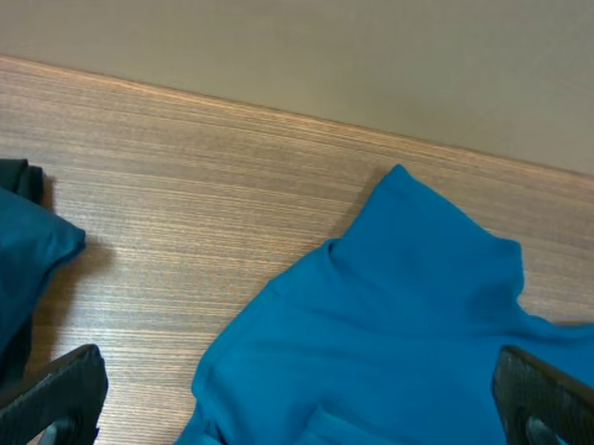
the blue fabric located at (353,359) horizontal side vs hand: Right
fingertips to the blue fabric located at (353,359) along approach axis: 184 millimeters
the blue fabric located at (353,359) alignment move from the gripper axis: 43 millimeters right and 181 millimeters down
